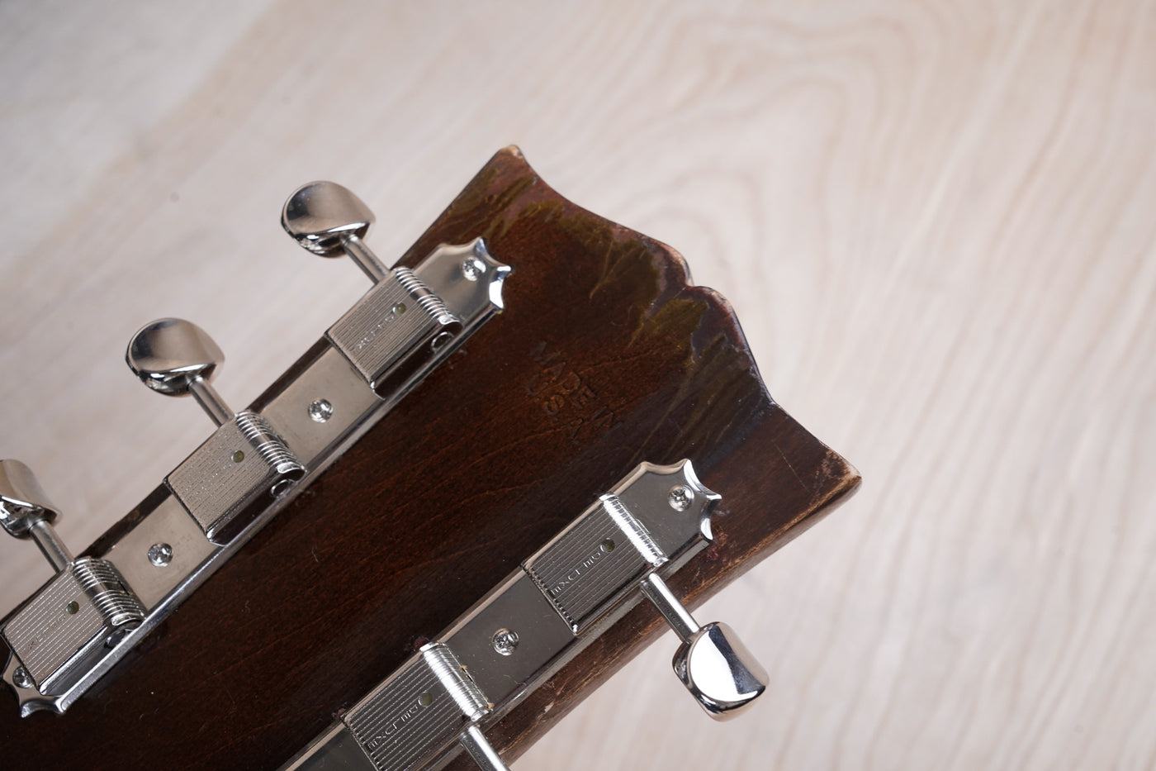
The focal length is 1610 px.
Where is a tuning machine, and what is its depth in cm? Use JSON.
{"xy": [234, 444], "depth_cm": 30.7}
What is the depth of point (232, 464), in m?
0.31
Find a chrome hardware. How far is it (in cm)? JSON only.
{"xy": [569, 620], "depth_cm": 28.7}
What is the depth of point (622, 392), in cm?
30.1
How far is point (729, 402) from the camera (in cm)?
29.5
